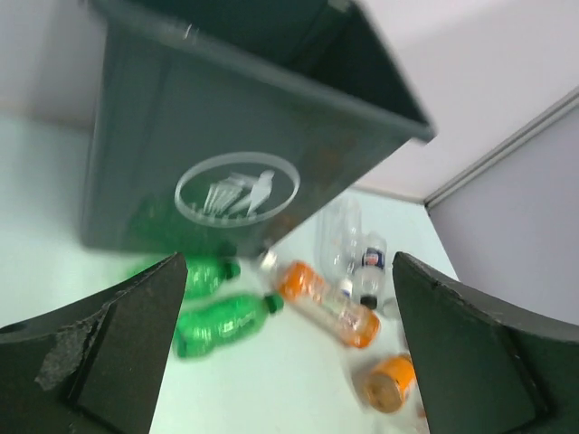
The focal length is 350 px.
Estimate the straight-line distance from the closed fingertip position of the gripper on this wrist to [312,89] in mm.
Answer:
172

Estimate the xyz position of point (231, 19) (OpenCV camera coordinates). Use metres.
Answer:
(-0.081, -0.264, 0.462)

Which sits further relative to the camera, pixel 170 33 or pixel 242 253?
pixel 242 253

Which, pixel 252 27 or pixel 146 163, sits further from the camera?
pixel 252 27

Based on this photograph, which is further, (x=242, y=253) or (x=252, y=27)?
(x=242, y=253)

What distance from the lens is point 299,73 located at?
541mm

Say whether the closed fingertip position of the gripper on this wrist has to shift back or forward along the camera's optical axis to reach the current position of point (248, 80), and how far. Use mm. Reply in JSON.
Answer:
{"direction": "forward", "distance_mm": 108}

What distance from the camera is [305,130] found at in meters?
0.319

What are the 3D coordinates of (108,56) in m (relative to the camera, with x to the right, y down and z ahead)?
(-0.123, -0.109, 0.232)

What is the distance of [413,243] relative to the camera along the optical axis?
87.6cm

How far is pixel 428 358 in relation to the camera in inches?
4.38

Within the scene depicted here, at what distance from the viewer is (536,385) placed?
2.43 inches

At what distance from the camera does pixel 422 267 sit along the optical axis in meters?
0.122

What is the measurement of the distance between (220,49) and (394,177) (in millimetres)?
749

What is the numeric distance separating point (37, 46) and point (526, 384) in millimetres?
580

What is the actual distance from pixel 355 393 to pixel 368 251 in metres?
0.251

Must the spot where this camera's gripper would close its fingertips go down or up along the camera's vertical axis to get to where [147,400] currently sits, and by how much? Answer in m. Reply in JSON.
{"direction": "down", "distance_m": 0.040}

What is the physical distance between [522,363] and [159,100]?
0.266 metres

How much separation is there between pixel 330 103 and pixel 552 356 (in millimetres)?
258

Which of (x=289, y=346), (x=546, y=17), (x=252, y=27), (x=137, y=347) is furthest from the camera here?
(x=546, y=17)

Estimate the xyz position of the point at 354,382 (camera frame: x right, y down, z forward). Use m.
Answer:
(0.098, 0.259, 0.558)

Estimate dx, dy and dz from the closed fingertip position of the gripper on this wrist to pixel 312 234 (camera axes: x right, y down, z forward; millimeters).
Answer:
(41, 11, 540)

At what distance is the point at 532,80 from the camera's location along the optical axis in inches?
28.07

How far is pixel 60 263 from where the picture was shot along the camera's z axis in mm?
420

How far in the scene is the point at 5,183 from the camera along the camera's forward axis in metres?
0.436

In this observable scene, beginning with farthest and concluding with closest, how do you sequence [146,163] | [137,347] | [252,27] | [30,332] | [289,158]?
[252,27]
[289,158]
[146,163]
[137,347]
[30,332]

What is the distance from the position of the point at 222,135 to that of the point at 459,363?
0.855 ft
